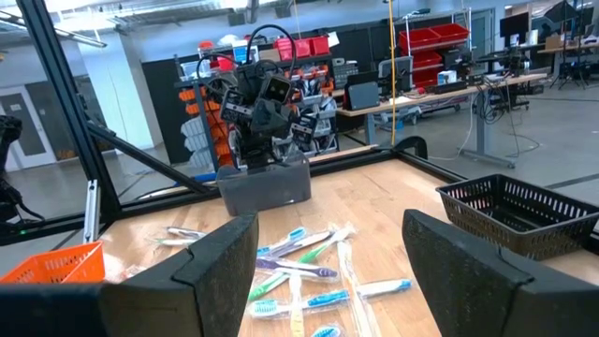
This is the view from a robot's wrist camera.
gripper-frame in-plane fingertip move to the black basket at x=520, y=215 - Right: 301 mm and down: 154 mm.
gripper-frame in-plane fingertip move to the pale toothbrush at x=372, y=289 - Right: 71 mm and down: 192 mm.
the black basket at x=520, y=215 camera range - 423 mm.
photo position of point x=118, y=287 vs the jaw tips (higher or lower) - Lower.
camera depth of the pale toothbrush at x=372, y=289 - 342 mm.
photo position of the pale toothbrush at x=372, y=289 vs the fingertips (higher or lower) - Lower.
